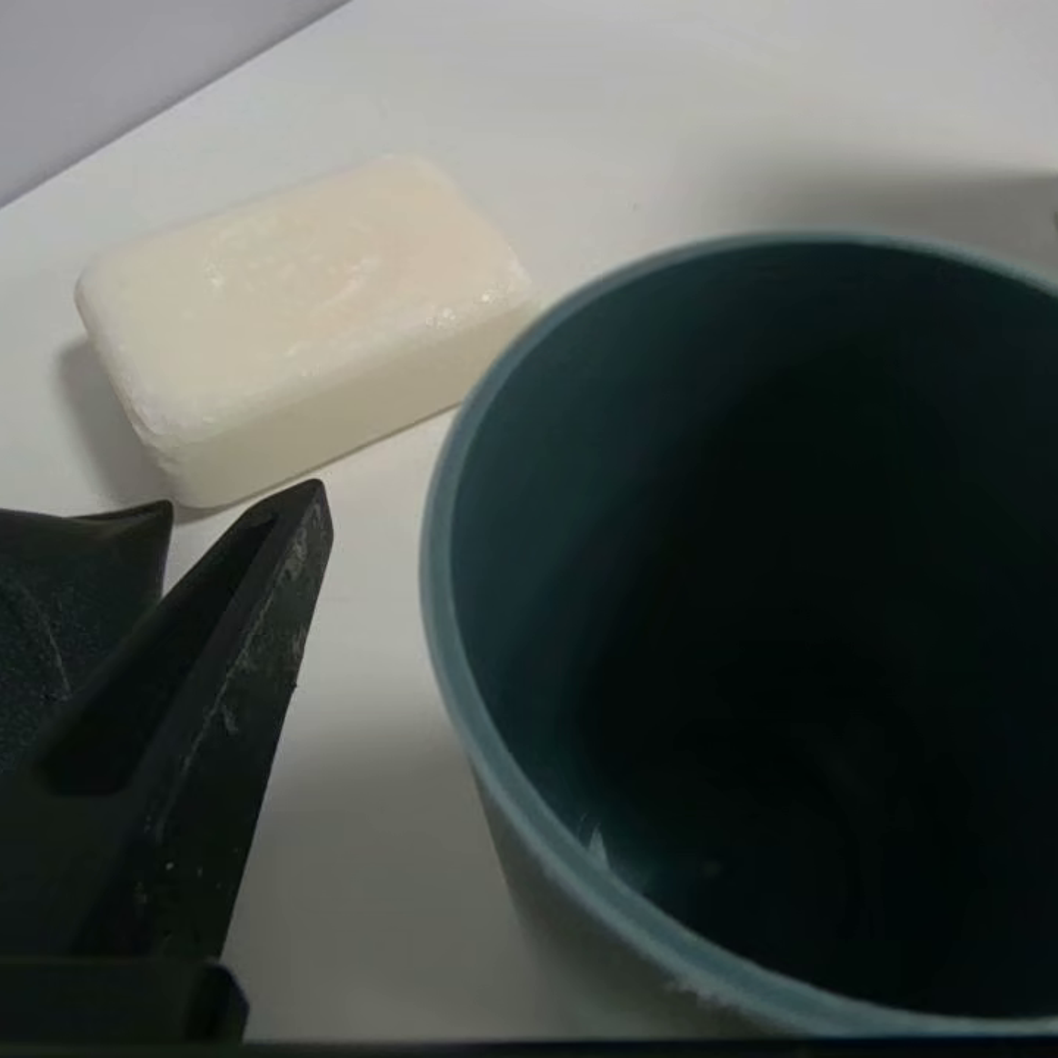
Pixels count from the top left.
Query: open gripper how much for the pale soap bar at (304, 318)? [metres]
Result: 0.087 m.
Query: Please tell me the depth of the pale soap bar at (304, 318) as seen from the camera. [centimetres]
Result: 19.8 cm.
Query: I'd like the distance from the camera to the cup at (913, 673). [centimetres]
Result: 12.4 cm.
